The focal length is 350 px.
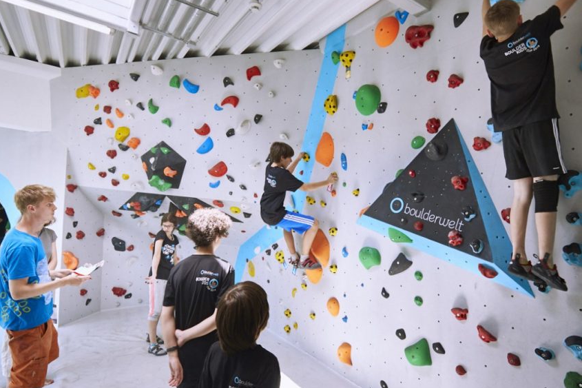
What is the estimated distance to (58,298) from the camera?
4257mm

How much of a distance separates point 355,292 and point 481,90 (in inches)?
69.1

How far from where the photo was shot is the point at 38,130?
14.0 feet

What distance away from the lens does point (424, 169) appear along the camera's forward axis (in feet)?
7.34

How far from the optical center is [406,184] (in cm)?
235

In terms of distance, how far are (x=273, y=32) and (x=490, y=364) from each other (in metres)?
2.99

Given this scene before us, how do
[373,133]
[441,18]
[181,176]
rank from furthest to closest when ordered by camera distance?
1. [181,176]
2. [373,133]
3. [441,18]

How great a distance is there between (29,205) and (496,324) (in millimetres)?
2614

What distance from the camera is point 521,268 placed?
1.58 metres

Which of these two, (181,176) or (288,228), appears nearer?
(288,228)

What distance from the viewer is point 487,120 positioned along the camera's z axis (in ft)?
6.24

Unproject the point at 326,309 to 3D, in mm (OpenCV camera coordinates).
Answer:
(329, 1054, 3230)

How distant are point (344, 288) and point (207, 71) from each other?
104 inches

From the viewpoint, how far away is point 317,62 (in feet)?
10.7

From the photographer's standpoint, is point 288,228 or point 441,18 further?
point 288,228

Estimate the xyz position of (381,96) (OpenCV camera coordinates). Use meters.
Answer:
(0.67, -0.72, 2.57)

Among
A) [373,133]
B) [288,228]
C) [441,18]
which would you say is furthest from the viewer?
[288,228]

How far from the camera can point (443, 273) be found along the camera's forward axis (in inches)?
85.3

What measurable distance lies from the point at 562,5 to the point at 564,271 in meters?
1.18

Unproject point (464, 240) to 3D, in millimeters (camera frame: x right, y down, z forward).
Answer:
(999, 264, 2013)

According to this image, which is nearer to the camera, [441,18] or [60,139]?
[441,18]

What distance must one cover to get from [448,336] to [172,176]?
3229 mm

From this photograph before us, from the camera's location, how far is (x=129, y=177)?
429 centimetres
